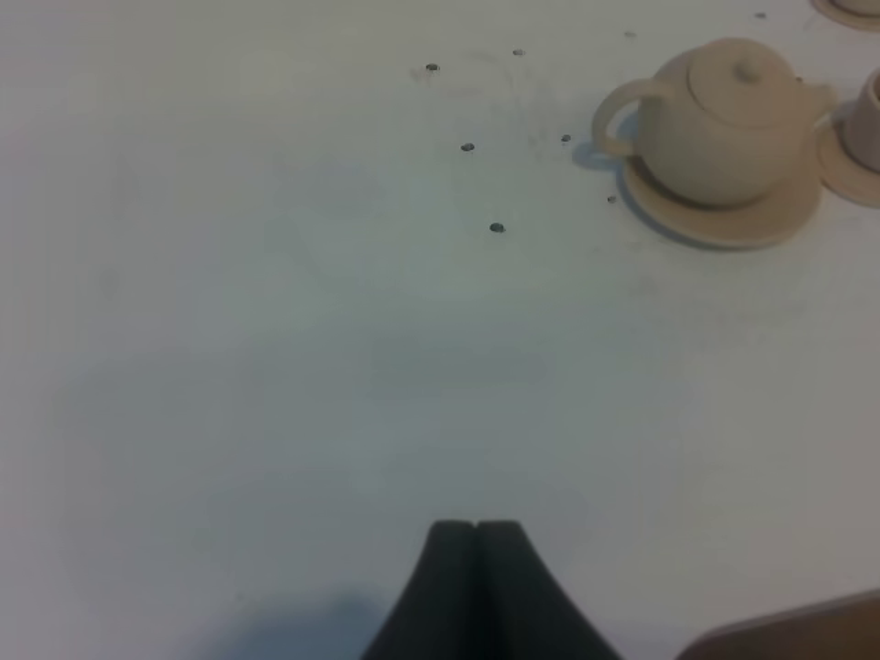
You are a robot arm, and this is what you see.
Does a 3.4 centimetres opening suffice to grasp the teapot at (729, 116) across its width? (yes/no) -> no
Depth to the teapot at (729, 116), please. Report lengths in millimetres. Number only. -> 408
